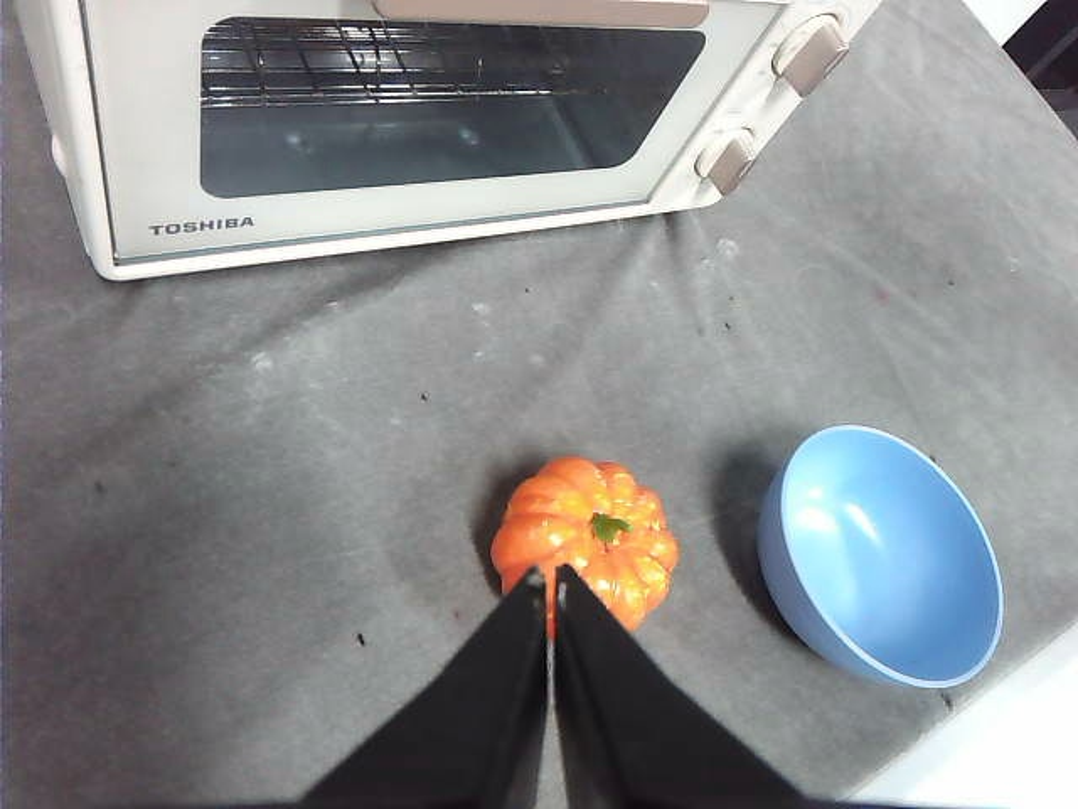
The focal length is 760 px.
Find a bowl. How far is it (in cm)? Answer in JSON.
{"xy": [878, 551], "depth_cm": 44.6}
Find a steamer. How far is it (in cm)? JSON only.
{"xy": [405, 120], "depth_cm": 44.4}
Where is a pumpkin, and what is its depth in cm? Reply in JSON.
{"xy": [585, 535], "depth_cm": 33.3}
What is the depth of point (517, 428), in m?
0.401
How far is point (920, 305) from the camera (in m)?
0.594
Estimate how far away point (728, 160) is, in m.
0.444
